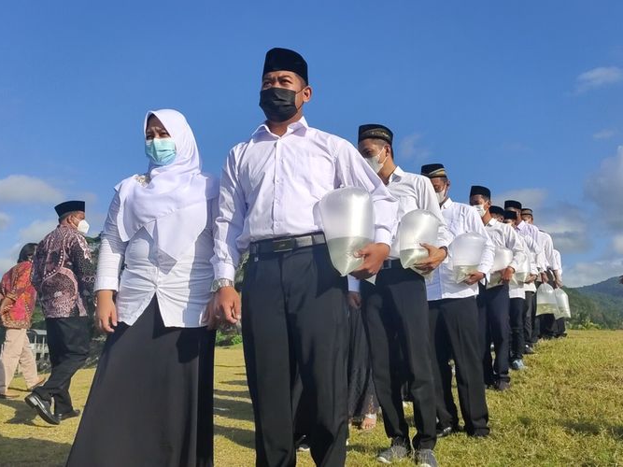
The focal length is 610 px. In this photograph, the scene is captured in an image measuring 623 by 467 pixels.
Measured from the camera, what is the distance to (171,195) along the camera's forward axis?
131 inches

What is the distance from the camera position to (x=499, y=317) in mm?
6981

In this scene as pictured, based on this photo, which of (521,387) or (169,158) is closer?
(169,158)

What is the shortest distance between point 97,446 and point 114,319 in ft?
2.08

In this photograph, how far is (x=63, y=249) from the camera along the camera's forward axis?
21.7ft

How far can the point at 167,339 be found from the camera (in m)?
3.18

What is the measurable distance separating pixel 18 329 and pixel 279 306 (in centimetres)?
675

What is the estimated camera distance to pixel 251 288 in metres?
2.90

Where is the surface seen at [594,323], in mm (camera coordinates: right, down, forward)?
(9465, 3014, 20388)

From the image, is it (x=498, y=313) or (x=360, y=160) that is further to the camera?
(x=498, y=313)

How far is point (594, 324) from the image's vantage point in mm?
19999

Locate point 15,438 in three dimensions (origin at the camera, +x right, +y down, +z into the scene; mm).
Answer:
(-2666, 1846, 5526)

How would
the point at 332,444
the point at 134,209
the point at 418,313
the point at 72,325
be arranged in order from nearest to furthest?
the point at 332,444, the point at 134,209, the point at 418,313, the point at 72,325

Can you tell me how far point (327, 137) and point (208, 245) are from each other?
2.89ft

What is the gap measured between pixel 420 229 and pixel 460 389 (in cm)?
160

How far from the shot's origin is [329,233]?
2.87 m

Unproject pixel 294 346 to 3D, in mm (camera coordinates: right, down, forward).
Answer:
(-79, 533, 2872)

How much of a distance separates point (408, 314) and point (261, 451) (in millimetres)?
1759

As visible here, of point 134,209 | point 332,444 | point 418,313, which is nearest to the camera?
point 332,444

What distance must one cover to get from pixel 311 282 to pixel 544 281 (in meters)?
9.35

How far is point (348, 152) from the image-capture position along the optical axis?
10.4 ft

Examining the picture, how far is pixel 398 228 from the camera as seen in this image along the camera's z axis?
427 cm

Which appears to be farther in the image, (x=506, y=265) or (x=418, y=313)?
(x=506, y=265)
